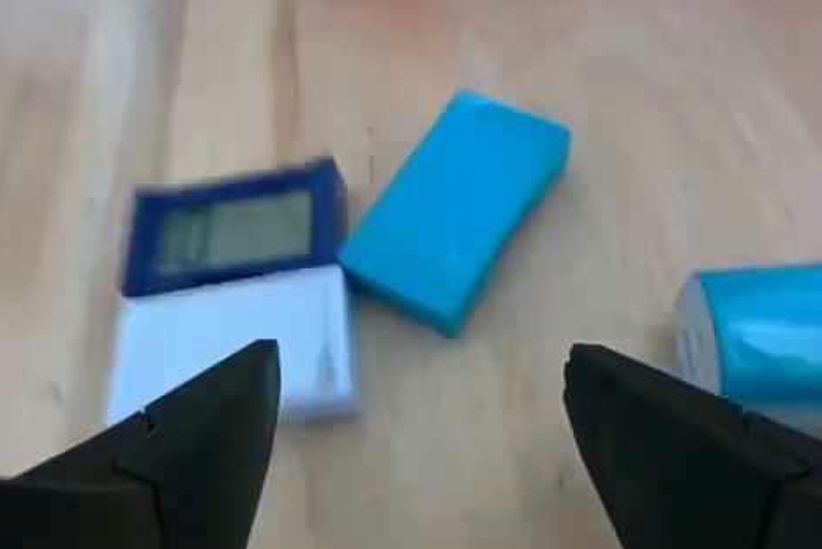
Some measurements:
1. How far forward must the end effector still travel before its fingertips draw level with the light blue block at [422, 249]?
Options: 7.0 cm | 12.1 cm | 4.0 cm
4.0 cm
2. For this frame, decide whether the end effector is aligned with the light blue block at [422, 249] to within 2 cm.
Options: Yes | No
Yes
